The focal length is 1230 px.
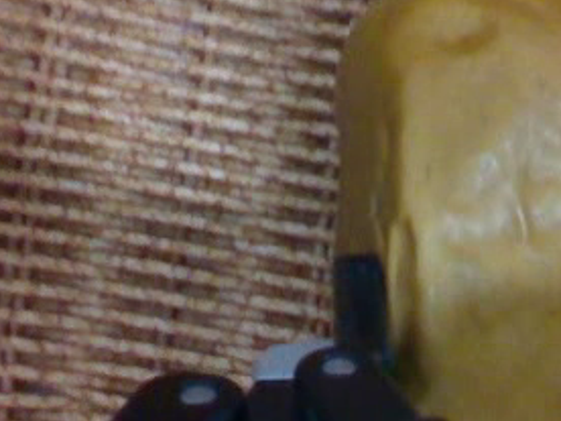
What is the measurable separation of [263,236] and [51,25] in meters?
0.06

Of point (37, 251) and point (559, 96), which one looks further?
point (37, 251)

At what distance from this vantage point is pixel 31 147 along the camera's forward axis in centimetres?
23.8

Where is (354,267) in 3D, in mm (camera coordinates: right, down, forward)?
(11, 8, 180)

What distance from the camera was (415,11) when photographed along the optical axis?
0.646ft

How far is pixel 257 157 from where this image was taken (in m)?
0.24

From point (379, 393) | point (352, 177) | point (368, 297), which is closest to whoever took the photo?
point (379, 393)

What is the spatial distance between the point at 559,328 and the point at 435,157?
3.1 centimetres

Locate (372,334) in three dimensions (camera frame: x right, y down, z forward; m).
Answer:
(0.012, 0.017, 0.165)

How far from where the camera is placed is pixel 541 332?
18.1 cm

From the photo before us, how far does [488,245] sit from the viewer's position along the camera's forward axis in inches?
7.10

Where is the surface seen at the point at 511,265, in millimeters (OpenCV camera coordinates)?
(34, 8, 180)

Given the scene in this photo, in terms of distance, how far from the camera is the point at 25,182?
23.8cm

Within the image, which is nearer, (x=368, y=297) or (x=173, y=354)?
(x=368, y=297)

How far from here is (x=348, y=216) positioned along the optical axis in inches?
7.93

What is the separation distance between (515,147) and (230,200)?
0.239 ft

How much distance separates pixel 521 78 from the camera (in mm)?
187

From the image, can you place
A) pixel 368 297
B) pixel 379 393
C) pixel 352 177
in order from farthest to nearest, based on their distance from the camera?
1. pixel 352 177
2. pixel 368 297
3. pixel 379 393

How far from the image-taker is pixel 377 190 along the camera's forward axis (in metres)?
0.19

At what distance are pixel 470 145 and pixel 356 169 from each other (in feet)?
0.08

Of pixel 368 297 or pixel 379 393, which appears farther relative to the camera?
pixel 368 297

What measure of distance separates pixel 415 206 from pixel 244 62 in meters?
0.07
